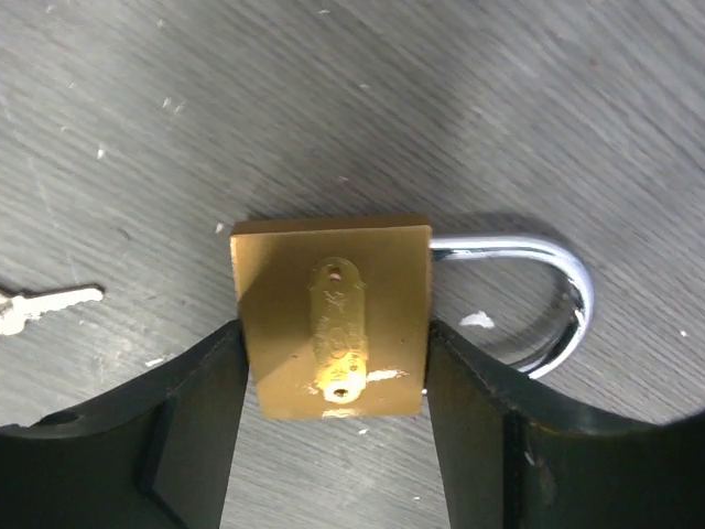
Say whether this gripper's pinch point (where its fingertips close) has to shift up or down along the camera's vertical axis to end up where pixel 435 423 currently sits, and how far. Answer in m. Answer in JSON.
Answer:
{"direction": "down", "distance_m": 0.023}

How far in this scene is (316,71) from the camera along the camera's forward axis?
10.9 cm

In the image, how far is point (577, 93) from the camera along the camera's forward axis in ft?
0.37

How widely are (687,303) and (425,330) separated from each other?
86 mm

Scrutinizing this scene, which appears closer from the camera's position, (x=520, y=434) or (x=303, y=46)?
(x=520, y=434)

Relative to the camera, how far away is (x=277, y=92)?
11.1 centimetres

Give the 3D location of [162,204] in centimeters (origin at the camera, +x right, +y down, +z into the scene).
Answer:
(-5.1, -1.6, 12.6)

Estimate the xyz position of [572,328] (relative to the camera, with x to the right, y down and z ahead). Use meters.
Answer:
(0.069, 0.020, 0.150)

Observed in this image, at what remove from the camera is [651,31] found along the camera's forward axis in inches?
4.20

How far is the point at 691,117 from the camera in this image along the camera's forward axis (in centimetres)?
11.7

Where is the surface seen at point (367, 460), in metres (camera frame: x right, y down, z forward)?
(0.006, 0.077, 0.186)

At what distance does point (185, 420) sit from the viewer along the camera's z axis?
0.09m

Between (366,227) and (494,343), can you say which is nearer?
(366,227)

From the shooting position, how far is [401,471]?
190mm

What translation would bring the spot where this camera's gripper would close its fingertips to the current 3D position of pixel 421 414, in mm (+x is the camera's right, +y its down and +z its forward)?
(31, 34, 23)

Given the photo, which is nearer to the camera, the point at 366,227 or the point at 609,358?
the point at 366,227

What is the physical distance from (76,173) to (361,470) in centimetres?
14.7

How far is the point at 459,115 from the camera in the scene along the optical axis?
0.379 ft

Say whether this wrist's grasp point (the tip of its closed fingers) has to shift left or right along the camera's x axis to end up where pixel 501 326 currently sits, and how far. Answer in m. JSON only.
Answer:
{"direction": "right", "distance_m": 0.053}

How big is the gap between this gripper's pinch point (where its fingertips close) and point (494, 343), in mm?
53

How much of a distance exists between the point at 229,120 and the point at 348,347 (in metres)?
0.07

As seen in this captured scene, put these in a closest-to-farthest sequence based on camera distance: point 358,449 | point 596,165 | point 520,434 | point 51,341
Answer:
point 520,434, point 596,165, point 51,341, point 358,449

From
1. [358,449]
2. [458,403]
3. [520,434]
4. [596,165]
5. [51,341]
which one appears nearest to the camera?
[520,434]

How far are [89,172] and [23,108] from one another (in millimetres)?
20

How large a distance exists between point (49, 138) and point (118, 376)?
0.269 ft

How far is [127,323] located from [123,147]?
5.8 cm

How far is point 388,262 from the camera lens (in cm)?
12.2
